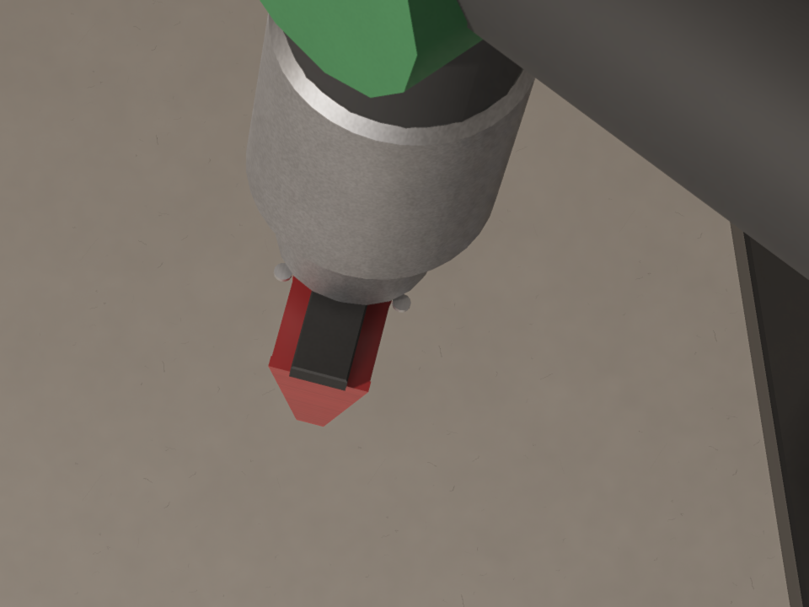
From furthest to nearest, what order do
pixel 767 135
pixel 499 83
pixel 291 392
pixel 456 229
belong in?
pixel 291 392 → pixel 456 229 → pixel 499 83 → pixel 767 135

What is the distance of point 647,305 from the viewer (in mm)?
2237

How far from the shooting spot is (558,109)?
233.7 cm

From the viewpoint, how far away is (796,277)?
1181mm

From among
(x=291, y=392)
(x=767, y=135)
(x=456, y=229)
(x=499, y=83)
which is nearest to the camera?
(x=767, y=135)

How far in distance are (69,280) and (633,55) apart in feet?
5.730

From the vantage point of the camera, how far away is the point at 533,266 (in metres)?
2.255

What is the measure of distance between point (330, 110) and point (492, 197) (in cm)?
7.0

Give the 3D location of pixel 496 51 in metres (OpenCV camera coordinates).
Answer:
(0.021, -0.056, 0.631)

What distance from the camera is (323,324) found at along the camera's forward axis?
29.25 inches

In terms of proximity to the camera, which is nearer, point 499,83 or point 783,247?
point 783,247

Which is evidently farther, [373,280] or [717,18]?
[373,280]

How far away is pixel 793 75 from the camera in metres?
0.500

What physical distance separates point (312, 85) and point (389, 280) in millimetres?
95

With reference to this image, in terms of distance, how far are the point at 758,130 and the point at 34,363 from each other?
5.698ft

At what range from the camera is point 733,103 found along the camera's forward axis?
509 mm

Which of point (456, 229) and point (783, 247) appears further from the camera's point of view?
point (456, 229)

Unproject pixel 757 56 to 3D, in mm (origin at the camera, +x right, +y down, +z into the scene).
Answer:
(63, -44, 505)

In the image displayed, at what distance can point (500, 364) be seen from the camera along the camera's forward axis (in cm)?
220.7

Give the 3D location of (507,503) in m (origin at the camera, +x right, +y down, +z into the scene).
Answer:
(0.078, 0.152, 2.142)

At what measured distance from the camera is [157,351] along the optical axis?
2.210 m

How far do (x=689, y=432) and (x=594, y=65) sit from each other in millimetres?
1656
